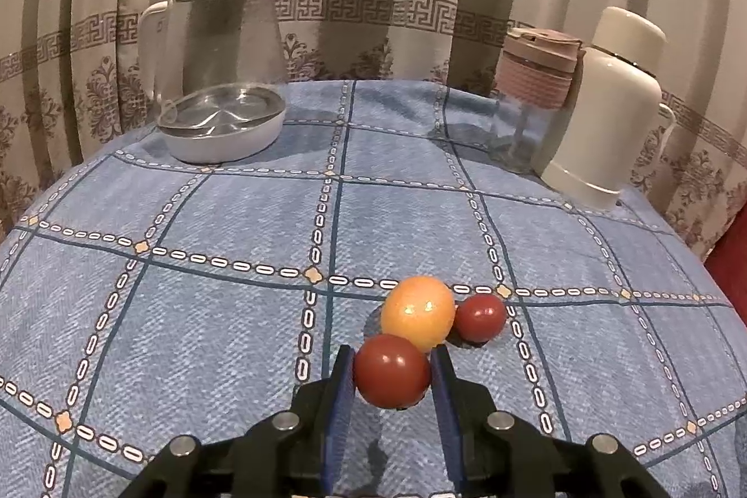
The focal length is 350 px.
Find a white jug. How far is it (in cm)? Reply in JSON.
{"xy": [604, 121], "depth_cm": 30.8}
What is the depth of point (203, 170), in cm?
28.9
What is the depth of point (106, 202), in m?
0.213
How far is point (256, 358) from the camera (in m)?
0.163
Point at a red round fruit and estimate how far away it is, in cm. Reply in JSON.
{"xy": [391, 373], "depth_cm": 11.1}
